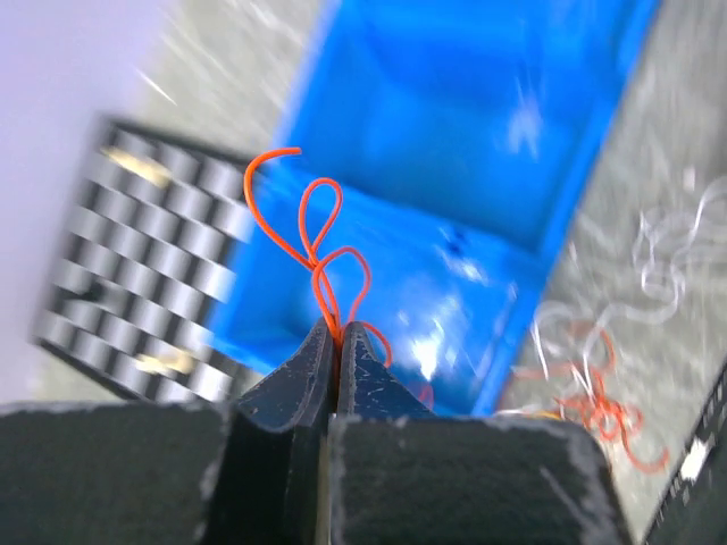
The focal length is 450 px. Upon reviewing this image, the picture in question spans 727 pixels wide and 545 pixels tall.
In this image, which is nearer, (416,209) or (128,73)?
(416,209)

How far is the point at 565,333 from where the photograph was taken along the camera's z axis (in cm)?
38.7

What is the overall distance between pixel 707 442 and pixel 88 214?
695 millimetres

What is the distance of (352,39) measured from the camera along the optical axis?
387 mm

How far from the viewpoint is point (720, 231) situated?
35.4 centimetres

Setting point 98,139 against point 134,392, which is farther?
point 98,139

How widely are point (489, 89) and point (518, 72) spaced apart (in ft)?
0.15

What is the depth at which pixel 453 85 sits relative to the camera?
15.82 inches

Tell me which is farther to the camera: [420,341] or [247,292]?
[420,341]

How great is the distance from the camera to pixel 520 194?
1.335 ft

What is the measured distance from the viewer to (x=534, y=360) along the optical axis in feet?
1.29

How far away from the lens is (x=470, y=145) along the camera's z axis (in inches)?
16.78

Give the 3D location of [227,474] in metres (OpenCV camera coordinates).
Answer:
(-0.011, 0.016, 0.035)

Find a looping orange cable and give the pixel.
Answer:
(314, 261)

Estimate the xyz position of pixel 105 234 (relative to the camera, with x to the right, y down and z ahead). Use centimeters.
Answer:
(-32.3, -5.2, 55.6)

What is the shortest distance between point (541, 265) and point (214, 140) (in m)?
0.40

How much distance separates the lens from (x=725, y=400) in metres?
0.34

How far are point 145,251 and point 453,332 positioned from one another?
0.37 meters
